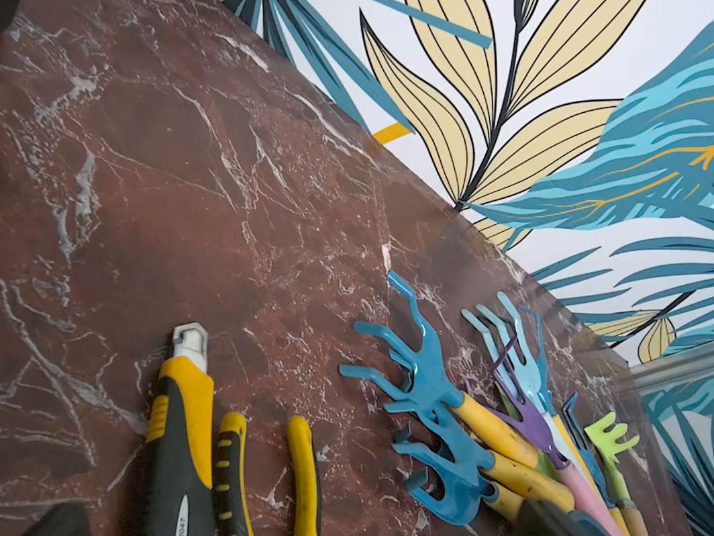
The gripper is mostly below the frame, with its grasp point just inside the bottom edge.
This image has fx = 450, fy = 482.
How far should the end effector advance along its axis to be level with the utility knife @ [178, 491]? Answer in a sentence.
In the gripper's forward direction, the gap from the tips to the utility knife @ [178, 491] measures 6.6cm.

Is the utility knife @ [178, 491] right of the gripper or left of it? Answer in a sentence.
To grasp the utility knife @ [178, 491], the jaws have to slide left.

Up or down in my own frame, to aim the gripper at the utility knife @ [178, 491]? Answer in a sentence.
In the gripper's frame, the vertical direction toward the utility knife @ [178, 491] is down.

